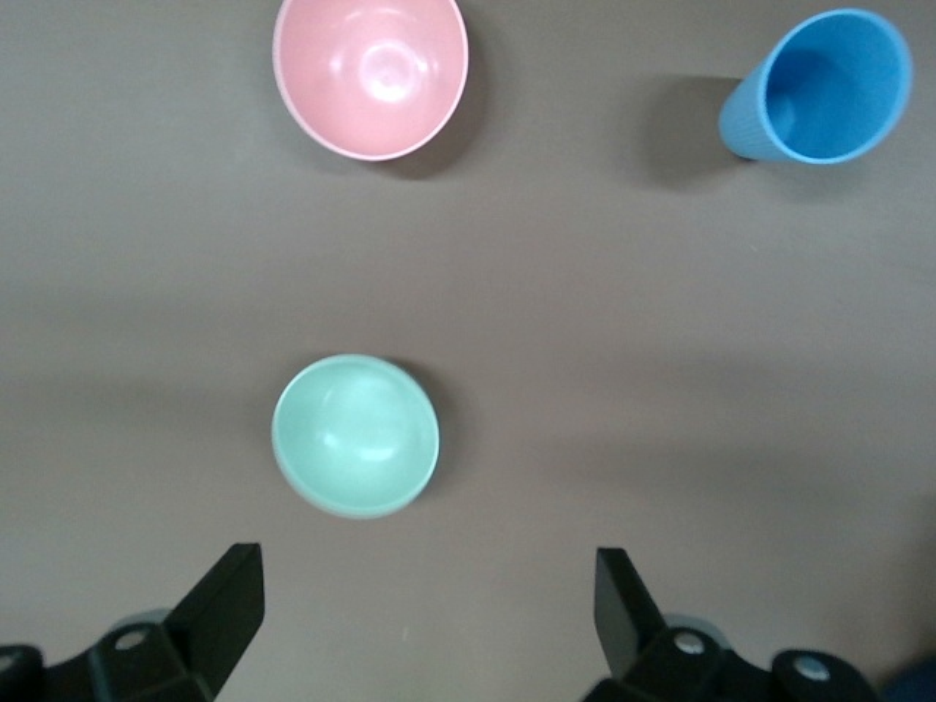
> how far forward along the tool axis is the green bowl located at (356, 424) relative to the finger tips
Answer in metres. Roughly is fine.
0.34 metres.
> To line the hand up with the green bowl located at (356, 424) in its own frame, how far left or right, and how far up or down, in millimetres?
It's 89 millimetres left and 43 millimetres down.
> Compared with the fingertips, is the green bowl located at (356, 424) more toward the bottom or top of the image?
The green bowl located at (356, 424) is nearer the top of the image than the fingertips.
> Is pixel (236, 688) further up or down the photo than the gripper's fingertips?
Pixel (236, 688) is further down in the photo.
